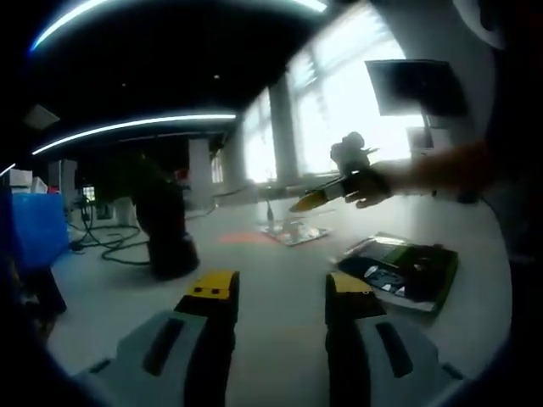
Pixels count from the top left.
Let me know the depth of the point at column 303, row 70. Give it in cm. Around 204 centimeters.
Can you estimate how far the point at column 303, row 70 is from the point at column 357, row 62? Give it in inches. Around 39 inches.
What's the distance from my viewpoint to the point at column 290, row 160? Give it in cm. Around 278 centimeters.
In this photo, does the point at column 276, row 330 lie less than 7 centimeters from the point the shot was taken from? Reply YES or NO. NO.
